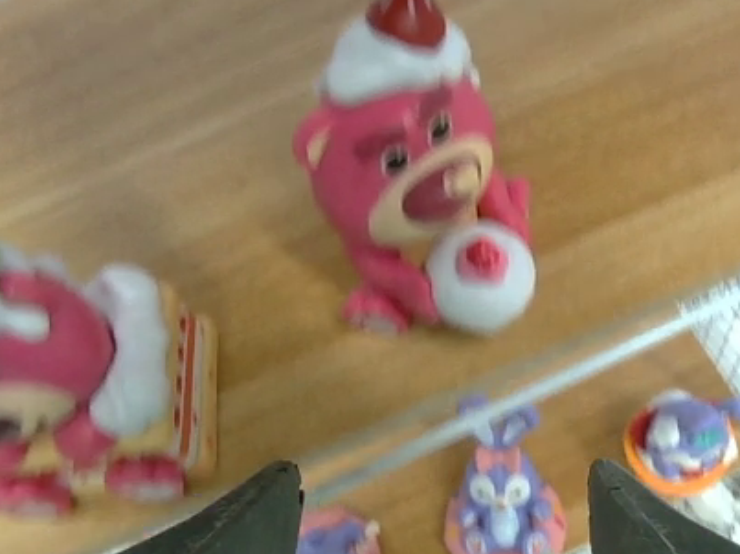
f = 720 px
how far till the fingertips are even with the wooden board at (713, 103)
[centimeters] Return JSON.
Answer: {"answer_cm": 8.7}
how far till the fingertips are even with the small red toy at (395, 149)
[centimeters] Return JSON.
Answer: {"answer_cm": 2.8}
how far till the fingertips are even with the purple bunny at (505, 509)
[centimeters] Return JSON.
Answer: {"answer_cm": 10.0}
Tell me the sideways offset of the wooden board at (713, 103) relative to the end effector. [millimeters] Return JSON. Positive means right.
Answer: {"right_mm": 67}
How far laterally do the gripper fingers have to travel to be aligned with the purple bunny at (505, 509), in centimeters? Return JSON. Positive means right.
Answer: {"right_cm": 2.4}
